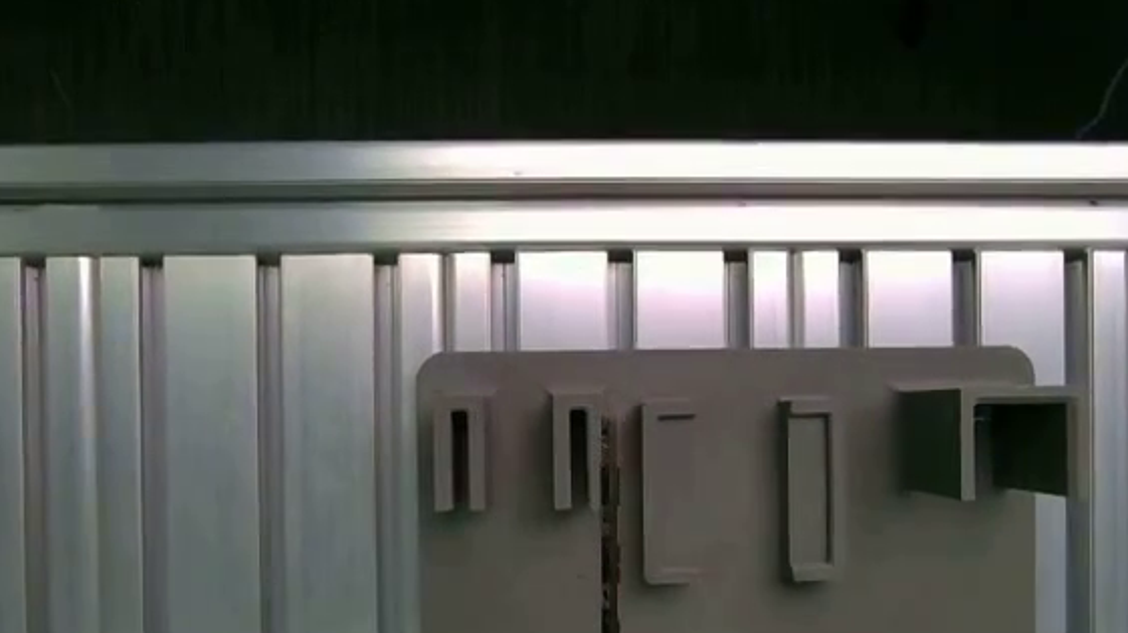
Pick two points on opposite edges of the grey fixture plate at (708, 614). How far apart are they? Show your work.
Actual size ≈ 20.4 cm
Edge pixels: (423, 614), (1032, 614)
Size in pixels = 1032 - 423 = 609 px
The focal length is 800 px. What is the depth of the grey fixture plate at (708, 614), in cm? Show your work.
Depth = focal length × actual size / size in pixels = 800 × 20.4 / 609 = 26.8 cm
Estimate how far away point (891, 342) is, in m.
0.27
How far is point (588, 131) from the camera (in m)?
1.10
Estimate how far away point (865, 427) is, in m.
0.26
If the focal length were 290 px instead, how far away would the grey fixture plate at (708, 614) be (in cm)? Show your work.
Depth = focal length × actual size / size in pixels = 290 × 20.4 / 609 = 9.7 cm
